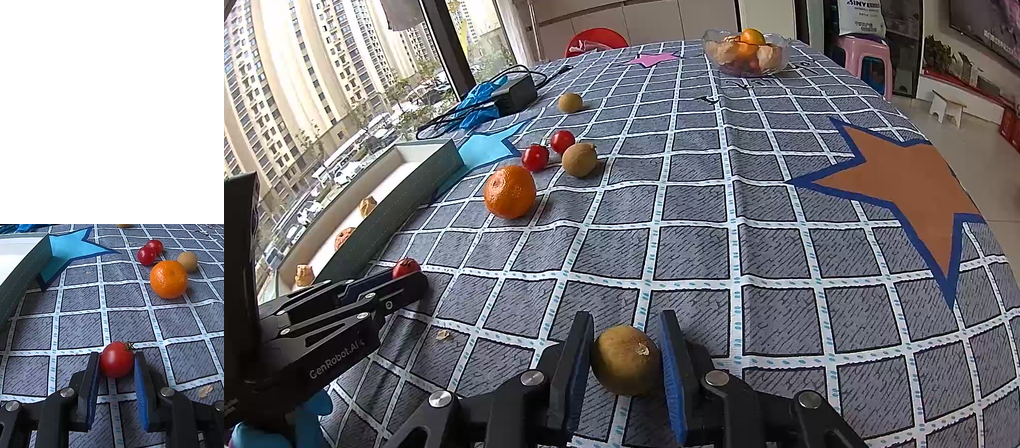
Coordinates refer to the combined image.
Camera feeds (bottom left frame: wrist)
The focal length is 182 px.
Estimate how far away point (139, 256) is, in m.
0.21
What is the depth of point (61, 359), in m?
0.13
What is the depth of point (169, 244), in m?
0.26
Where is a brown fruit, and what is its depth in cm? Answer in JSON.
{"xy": [187, 261], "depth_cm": 19.4}
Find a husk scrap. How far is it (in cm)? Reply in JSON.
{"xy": [205, 390], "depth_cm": 11.0}
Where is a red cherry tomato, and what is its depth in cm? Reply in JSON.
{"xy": [117, 359], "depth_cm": 10.9}
